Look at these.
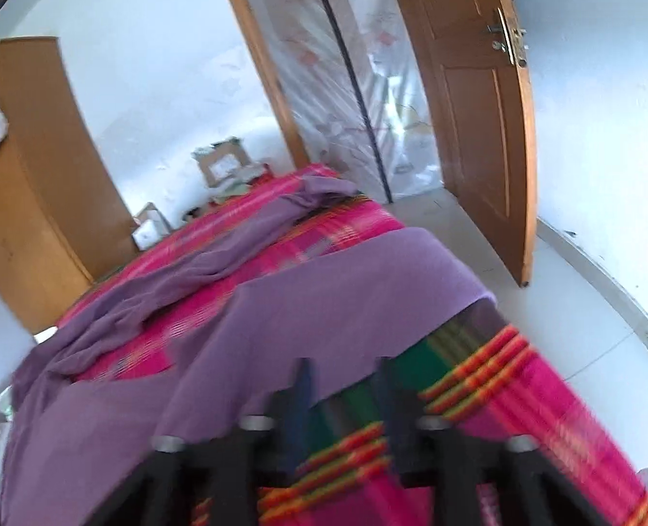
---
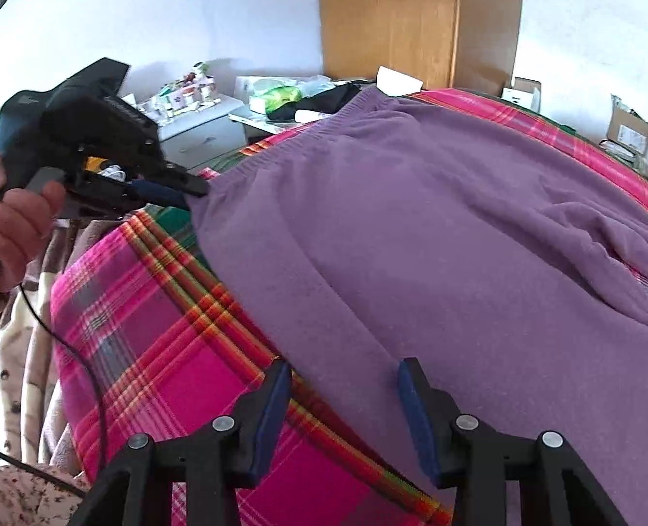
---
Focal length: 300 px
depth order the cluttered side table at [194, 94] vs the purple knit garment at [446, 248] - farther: The cluttered side table
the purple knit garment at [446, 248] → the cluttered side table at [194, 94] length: 119.6 centimetres
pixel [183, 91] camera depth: 96.1 centimetres
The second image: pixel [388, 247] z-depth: 17.1 centimetres
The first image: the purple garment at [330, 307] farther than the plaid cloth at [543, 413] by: 12.1 centimetres
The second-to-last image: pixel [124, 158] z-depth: 128.1 centimetres
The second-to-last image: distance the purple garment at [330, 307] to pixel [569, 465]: 20.0 centimetres
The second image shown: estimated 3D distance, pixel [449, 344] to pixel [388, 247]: 6.8 centimetres
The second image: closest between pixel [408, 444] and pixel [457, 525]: Pixel [457, 525]
